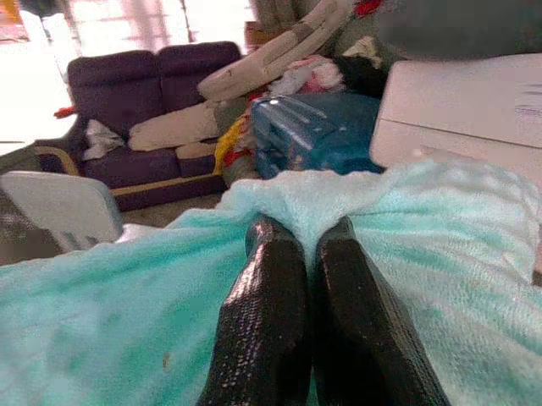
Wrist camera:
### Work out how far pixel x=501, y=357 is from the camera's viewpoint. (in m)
The camera is 0.076 metres from pixel x=501, y=357.

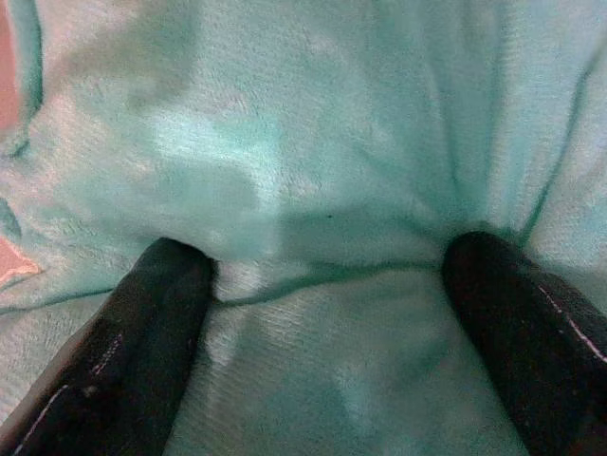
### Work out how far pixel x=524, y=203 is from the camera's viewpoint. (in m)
The camera is 0.091 metres from pixel x=524, y=203.

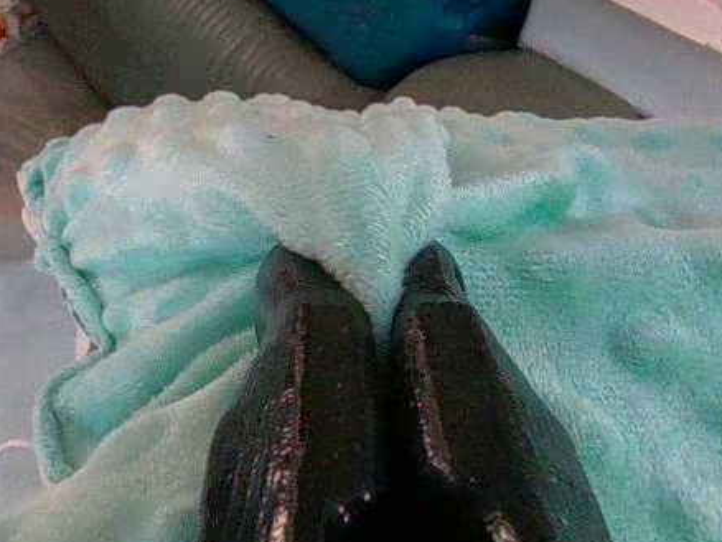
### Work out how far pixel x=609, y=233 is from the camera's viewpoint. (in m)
The camera is 0.115 metres from pixel x=609, y=233.

